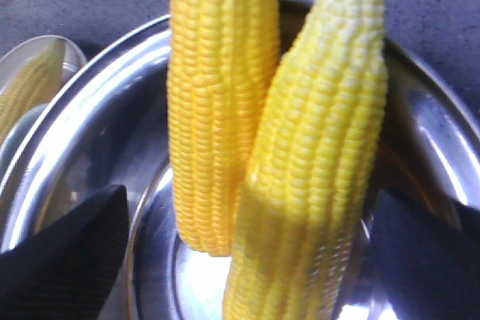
The sideways and vertical offset from the gripper's axis to the corn located at (x=311, y=163) is 21 mm to the right and 5 mm up.
The forward offset of the corn located at (x=311, y=163) from the gripper's fingertips along the gripper's pointing direction is 25 mm.
